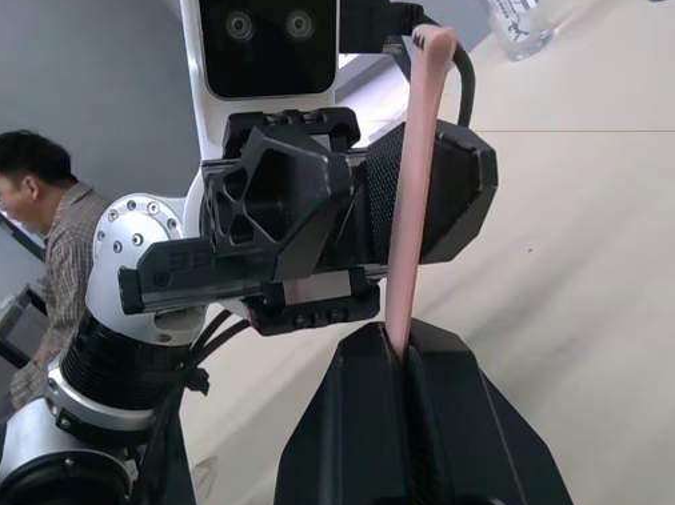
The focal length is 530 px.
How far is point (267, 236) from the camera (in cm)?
11.0
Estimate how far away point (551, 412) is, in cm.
23.0
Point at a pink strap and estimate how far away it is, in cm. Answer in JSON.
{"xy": [436, 41], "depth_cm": 6.9}
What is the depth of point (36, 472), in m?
0.258
